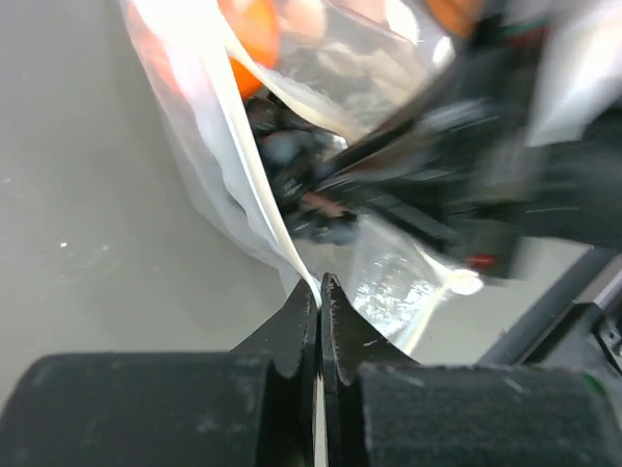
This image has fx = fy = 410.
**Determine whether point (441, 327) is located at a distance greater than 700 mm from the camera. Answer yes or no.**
no

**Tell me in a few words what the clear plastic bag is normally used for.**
holding and carrying items

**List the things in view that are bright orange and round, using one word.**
fruit

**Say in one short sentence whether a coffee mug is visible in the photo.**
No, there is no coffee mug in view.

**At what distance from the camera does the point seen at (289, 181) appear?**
204 mm

